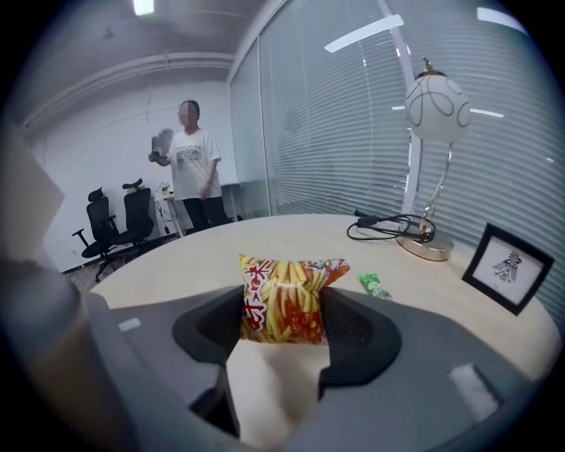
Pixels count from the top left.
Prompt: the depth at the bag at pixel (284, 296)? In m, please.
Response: About 0.078 m.

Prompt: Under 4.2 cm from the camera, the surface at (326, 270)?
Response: no

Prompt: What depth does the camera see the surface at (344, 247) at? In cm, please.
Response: 27.6 cm.

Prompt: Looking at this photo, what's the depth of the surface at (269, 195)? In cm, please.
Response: It's roughly 125.2 cm from the lens.

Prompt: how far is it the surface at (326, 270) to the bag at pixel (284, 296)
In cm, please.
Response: About 3.4 cm, straight-line.

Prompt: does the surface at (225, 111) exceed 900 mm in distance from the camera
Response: yes

